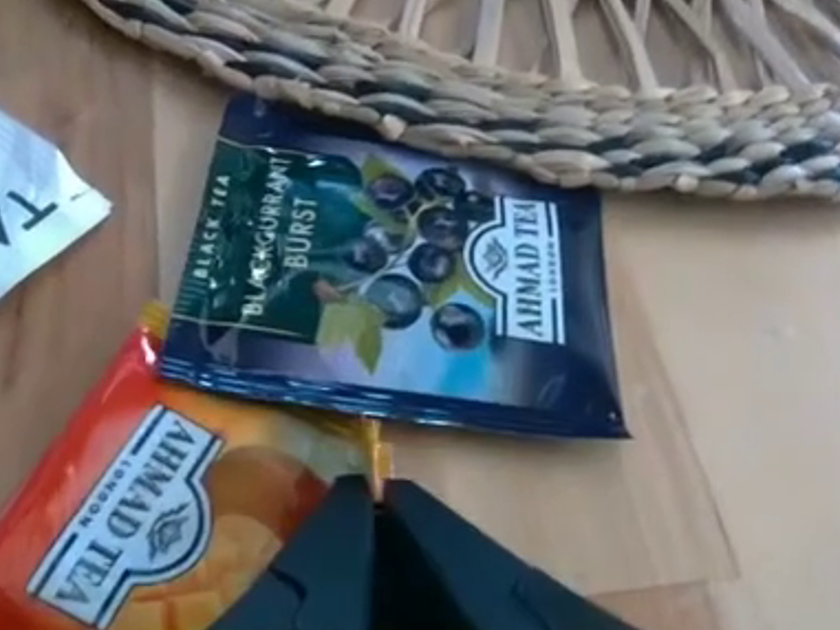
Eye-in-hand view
Input: If the arm slides the dark sachet near (395, 294) to the right in the image, does that move it away from or toward the orange tea sachet near (184, 474)? Answer in JSON.
Output: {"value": "away from"}
Input: With y measured downward from the top of the image, whose center has the lower y number, the dark sachet near (395, 294) or the orange tea sachet near (184, 474)? Answer in JSON.
Output: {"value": "the dark sachet"}
Input: With pixel rows counted downward from the top edge, which has the smaller row number, the dark sachet near (395, 294) or the orange tea sachet near (184, 474)? Answer in JSON.
Output: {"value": "the dark sachet"}
